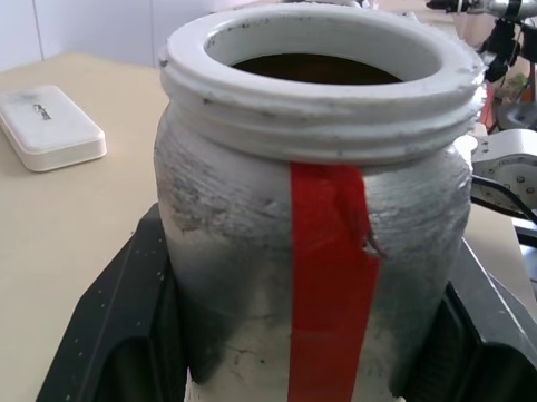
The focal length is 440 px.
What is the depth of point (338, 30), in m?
0.068
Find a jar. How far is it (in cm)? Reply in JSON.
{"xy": [240, 134], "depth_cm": 5.3}
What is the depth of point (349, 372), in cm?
6.3
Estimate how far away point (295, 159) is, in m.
0.053
